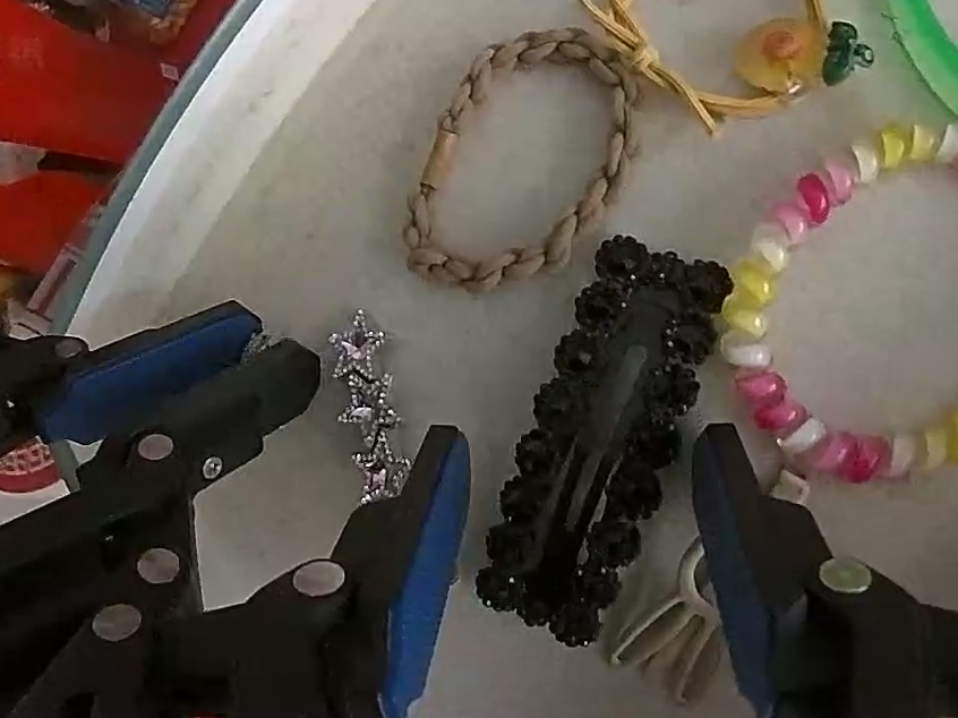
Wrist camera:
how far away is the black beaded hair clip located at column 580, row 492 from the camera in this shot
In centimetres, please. Around 12.6 centimetres
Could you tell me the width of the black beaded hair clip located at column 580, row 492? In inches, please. Around 1.1 inches
